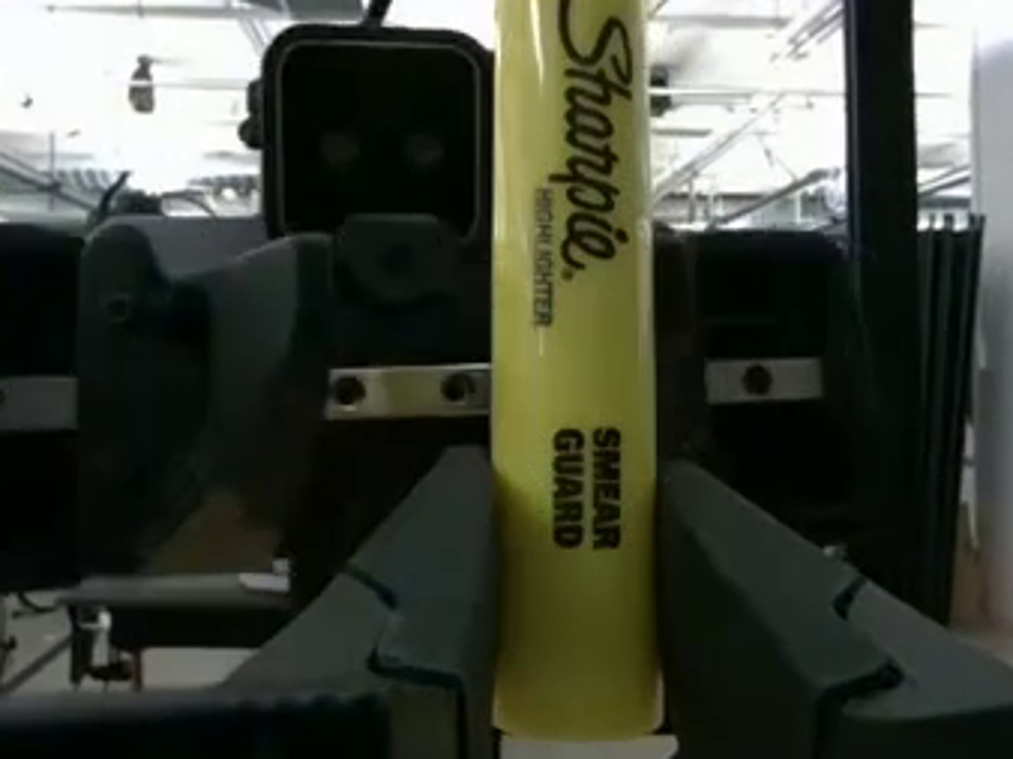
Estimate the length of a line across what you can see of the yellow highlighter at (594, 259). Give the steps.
Real span ≈ 1.7 cm
Edge pixels: (494, 261), (652, 259)
Span in pixels = √((652 - 494)² + (261 - 259)²) = 158 px
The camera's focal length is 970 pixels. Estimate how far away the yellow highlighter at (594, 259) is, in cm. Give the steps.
Depth = focal length × real span / span in pixels = 970 × 1.7 / 158 = 10.4 cm
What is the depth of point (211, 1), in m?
4.075
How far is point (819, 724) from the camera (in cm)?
6.5
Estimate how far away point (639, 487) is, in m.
0.098
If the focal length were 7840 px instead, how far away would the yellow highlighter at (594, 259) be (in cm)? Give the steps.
Depth = focal length × real span / span in pixels = 7840 × 1.7 / 158 = 84.4 cm
